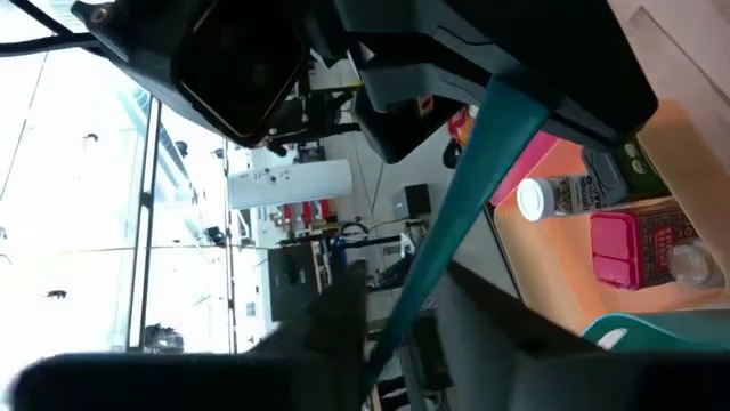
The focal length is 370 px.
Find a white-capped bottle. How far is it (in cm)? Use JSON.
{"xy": [535, 200], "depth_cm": 36.9}
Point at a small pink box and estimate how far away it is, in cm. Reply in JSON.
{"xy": [616, 247], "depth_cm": 31.0}
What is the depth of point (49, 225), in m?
3.299
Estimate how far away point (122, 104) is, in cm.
420.3
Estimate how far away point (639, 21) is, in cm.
35.0
